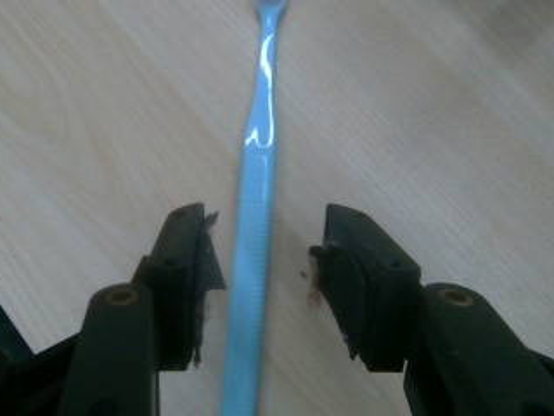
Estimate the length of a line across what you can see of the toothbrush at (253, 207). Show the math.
Physical size: about 1.3 cm
Edges: (237, 206), (271, 209)
Size in the image = sqrt((271 - 237)^2 + (209 - 206)^2) = 34 px
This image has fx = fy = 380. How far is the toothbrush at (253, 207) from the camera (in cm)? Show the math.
Depth = focal length * physical size / size in the image = 380 * 1.3 / 34 = 14.5 cm
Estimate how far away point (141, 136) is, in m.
0.150
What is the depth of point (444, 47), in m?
0.137
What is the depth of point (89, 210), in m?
0.151
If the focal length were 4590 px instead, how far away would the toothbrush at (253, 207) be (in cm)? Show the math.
Depth = focal length * physical size / size in the image = 4590 * 1.3 / 34 = 175.5 cm
